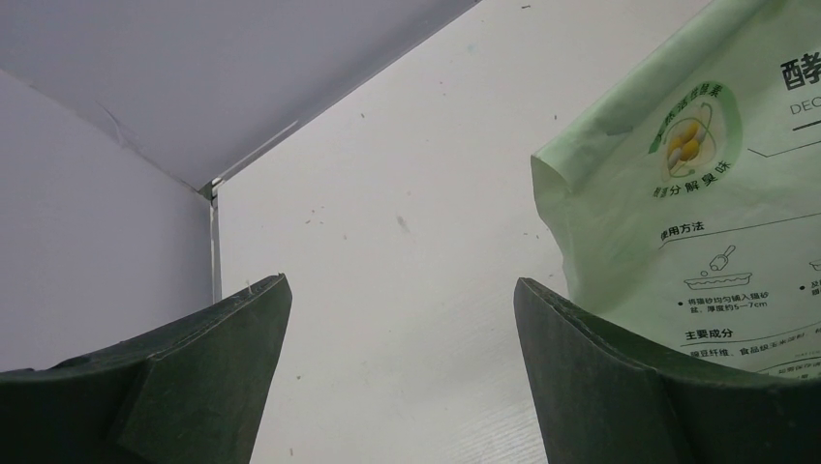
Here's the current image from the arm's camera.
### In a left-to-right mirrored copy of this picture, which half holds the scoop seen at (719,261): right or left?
Left.

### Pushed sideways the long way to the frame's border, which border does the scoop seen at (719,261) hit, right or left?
Left.

